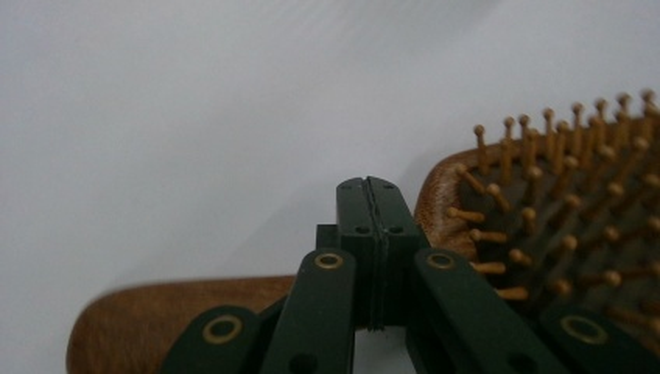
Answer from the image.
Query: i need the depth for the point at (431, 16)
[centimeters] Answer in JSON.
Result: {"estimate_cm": 16.2}
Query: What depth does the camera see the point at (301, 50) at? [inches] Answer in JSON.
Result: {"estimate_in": 6.3}
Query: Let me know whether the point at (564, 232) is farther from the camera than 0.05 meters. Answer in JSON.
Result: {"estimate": true}
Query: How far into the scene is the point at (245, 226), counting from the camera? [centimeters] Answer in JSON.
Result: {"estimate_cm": 12.7}
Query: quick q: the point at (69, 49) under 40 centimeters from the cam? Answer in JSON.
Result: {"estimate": true}
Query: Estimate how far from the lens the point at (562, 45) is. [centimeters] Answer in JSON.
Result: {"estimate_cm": 14.7}
